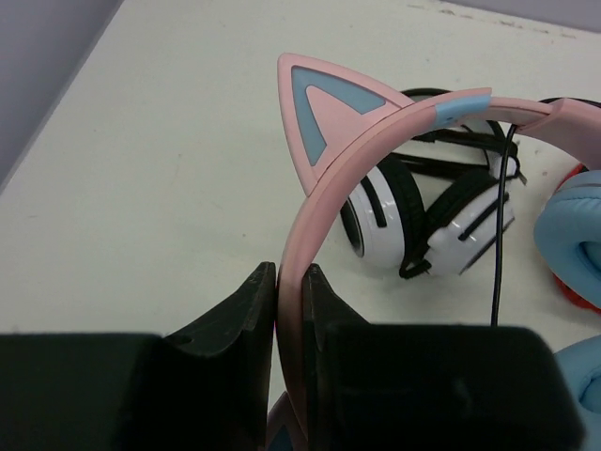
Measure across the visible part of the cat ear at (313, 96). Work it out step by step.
Physical span ≈ 4.1 cm
Edges: (279, 58), (352, 140)
Span in the image = √((352 - 279)² + (140 - 58)²) = 110 px
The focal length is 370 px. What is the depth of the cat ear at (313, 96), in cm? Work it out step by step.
Distance = focal length × physical span / span in the image = 370 × 4.1 / 110 = 13.8 cm
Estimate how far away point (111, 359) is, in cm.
3.3
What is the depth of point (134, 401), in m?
0.034
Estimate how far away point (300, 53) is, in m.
0.448
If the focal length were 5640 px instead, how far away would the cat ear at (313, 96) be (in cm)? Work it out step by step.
Distance = focal length × physical span / span in the image = 5640 × 4.1 / 110 = 210.2 cm
